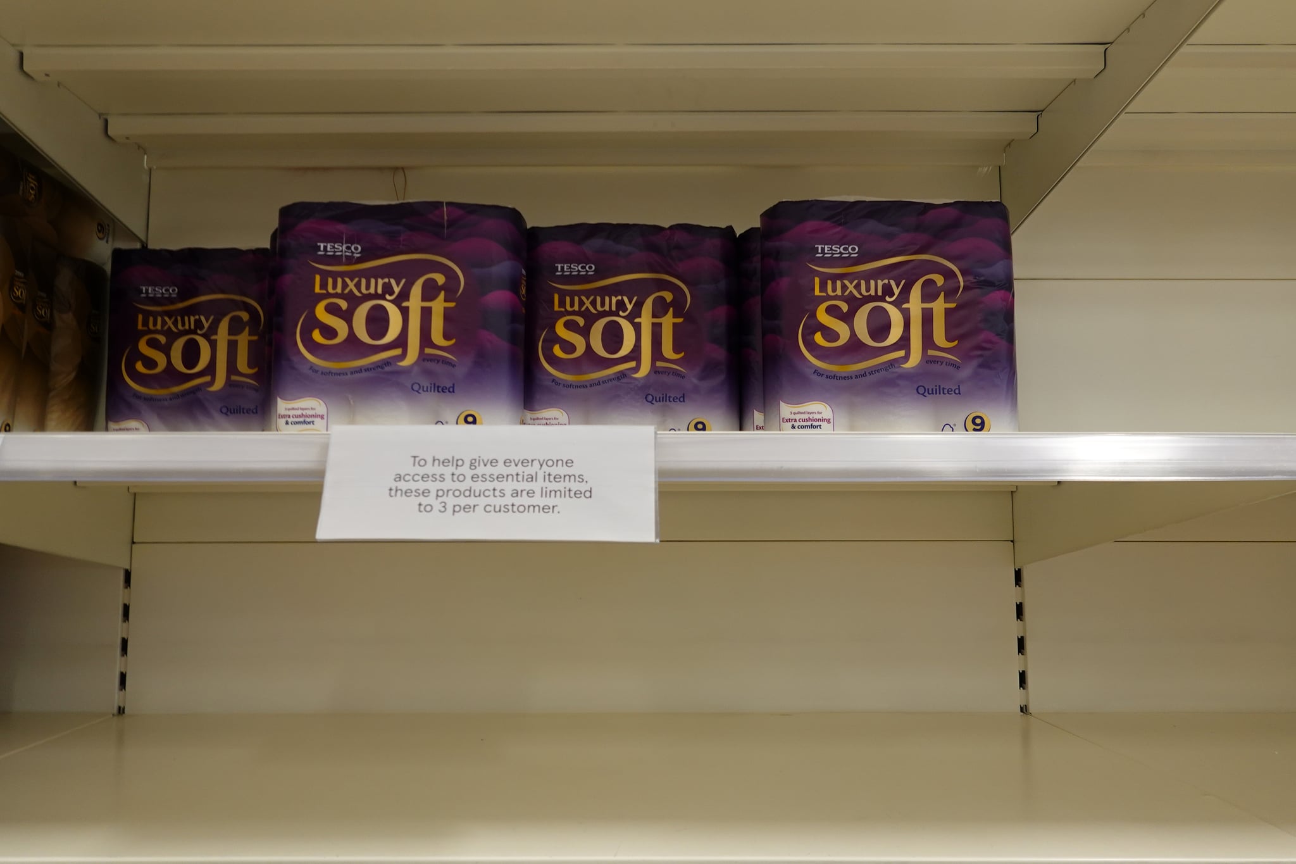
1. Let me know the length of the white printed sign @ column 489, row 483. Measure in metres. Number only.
0.31
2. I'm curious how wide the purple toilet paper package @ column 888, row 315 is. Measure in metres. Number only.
0.28
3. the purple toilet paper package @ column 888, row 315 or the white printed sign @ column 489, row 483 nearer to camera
white printed sign
